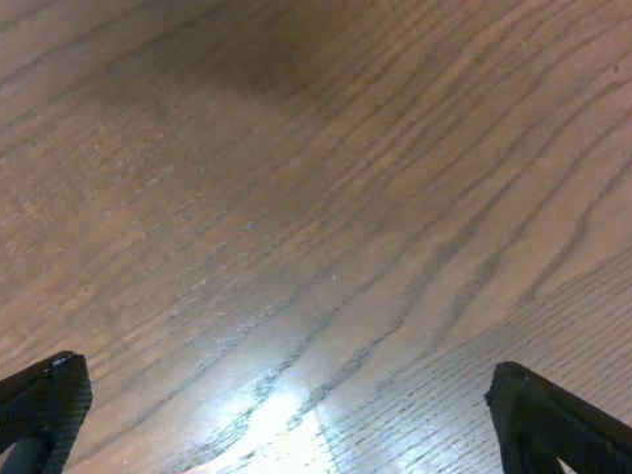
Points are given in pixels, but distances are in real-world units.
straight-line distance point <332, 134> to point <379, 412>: 14 cm
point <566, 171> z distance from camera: 20 cm
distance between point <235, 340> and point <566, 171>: 17 cm
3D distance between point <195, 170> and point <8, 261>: 10 cm
